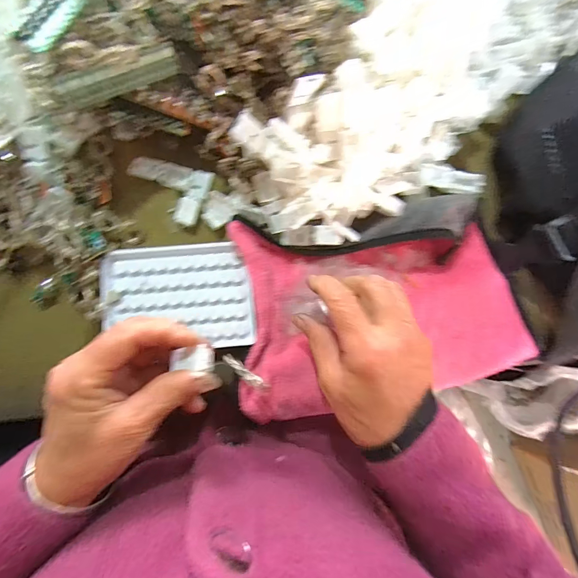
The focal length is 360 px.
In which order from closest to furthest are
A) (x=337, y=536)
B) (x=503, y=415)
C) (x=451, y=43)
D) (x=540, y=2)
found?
(x=337, y=536) < (x=451, y=43) < (x=540, y=2) < (x=503, y=415)

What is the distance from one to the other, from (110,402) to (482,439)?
1014 mm

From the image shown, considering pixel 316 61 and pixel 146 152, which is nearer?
pixel 316 61

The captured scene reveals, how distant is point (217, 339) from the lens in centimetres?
32.1

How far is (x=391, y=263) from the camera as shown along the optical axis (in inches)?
13.58

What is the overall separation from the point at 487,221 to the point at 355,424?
0.244m

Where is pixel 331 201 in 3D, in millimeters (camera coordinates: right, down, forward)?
(37, -78, 316)

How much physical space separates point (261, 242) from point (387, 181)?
0.130m

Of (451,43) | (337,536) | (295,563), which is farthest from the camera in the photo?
(451,43)

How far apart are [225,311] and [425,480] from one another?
0.664 ft

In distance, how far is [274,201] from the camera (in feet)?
1.073

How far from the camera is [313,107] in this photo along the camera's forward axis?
292 millimetres

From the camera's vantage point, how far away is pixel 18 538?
0.210 meters

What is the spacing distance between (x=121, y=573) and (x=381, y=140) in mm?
351

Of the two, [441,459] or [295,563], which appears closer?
[295,563]

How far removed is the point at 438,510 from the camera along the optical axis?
23.4 centimetres

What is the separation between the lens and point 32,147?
1.032ft

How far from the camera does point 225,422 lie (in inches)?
14.39

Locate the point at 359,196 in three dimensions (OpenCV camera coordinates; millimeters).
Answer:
(62, -81, 312)

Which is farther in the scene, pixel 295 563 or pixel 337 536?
pixel 337 536

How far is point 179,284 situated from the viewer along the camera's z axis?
0.324 meters

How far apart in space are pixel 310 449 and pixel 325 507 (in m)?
0.082

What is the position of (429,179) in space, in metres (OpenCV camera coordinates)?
(0.137, -0.107, 0.347)
